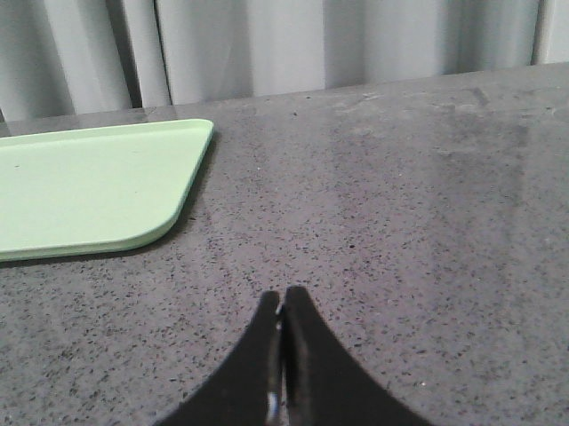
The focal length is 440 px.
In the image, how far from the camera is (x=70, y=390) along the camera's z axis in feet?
0.654

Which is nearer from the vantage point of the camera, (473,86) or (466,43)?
(473,86)

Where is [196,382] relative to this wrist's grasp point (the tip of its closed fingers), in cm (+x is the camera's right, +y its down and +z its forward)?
(-4.1, 4.8, 8.0)

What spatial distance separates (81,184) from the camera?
1.332 feet

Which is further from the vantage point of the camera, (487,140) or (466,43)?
(466,43)

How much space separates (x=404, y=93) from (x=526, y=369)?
0.444m

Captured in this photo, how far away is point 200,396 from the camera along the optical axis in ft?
0.225

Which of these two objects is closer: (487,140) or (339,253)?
(339,253)

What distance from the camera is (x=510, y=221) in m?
0.281

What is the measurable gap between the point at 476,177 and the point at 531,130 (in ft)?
0.389

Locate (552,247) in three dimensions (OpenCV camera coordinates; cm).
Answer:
(15.5, 2.5, 25.3)

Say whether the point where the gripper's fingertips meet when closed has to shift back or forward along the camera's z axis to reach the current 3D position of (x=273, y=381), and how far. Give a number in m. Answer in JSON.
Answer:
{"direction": "back", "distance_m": 0.044}

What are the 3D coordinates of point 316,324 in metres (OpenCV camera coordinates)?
(0.007, 0.026, 0.092)

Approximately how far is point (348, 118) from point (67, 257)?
0.331 metres

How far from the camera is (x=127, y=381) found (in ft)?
0.658

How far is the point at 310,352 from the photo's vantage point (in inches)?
3.19

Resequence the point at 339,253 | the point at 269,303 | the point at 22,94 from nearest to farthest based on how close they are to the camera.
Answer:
the point at 269,303
the point at 339,253
the point at 22,94

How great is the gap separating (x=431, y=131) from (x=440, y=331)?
27.4 cm

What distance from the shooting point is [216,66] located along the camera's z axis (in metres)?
0.639

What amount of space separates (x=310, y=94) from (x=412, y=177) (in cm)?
30.5

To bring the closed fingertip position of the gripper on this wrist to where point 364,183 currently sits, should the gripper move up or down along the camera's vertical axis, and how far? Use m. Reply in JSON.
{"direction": "up", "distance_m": 0.048}

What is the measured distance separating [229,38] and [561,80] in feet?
1.413

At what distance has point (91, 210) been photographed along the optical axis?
0.355m

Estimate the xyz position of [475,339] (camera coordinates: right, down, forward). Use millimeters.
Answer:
(88, 62, 200)

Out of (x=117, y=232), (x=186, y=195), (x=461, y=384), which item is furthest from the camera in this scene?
(x=186, y=195)

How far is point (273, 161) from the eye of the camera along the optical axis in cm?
41.2

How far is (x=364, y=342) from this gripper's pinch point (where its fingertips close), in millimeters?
102
